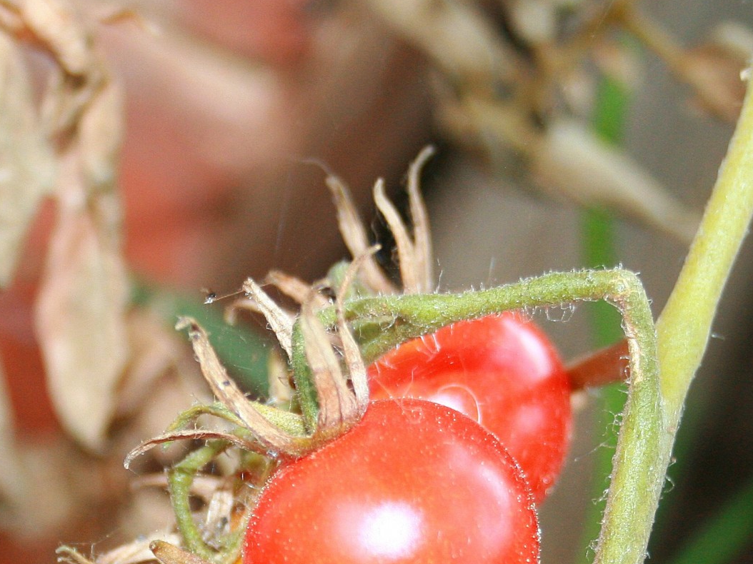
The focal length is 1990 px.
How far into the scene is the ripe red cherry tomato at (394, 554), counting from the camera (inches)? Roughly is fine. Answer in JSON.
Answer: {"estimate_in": 6}
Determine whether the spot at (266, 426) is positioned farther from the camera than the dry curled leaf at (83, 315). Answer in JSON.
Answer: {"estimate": false}
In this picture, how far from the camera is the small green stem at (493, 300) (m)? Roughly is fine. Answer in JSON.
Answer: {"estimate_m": 0.15}
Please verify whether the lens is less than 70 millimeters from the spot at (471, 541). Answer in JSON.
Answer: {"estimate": false}
